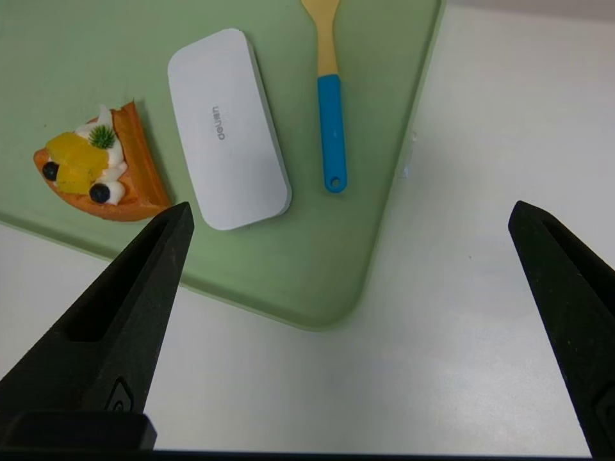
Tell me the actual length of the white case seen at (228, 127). 130 mm
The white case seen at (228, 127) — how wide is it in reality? 63 mm
